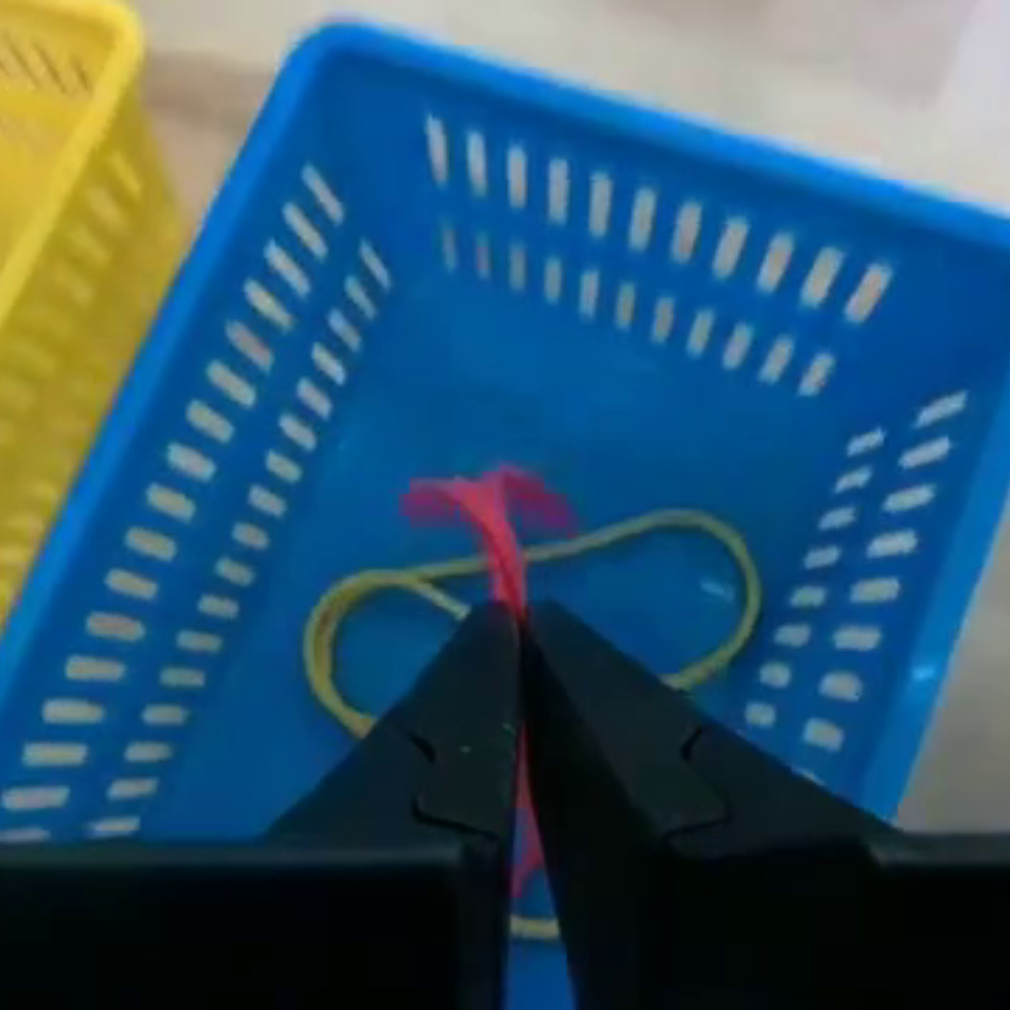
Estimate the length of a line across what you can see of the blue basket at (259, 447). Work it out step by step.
Real size ~ 11.5 cm
Edges: (108, 422), (944, 673)
Apparent size = sqrt((944 - 108)**2 + (673 - 422)**2) = 873 px
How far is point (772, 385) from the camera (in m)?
0.167
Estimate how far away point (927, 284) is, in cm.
12.5
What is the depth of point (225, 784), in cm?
17.3
